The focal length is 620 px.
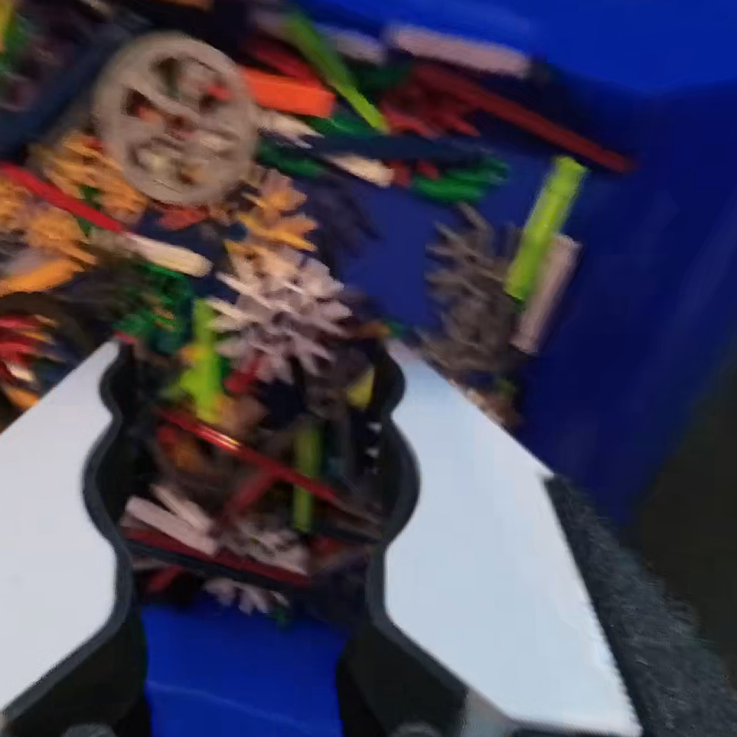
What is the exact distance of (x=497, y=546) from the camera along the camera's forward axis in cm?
8.3

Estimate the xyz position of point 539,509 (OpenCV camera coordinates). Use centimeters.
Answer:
(2.3, 2.0, 9.1)

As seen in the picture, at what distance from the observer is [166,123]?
0.156 metres

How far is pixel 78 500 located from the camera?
0.264ft

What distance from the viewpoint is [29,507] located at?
7.8 cm

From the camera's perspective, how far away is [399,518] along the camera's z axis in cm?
9.8

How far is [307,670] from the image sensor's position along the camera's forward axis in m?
0.195

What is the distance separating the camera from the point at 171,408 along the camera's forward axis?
17.7 cm

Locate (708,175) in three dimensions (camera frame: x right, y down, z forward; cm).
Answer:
(7.2, -4.1, 15.4)

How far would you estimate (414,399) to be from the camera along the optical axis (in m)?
0.113

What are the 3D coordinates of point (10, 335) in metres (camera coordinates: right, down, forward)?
(-0.107, -0.009, 0.168)

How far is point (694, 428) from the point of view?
216mm
